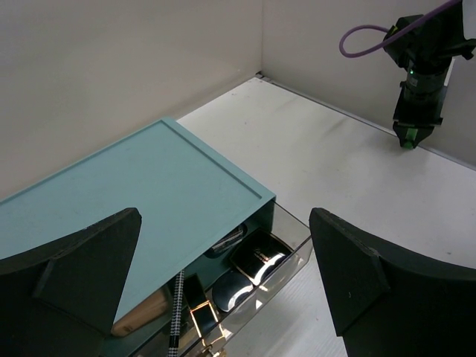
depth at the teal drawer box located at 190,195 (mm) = 347
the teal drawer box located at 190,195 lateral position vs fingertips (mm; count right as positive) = -52
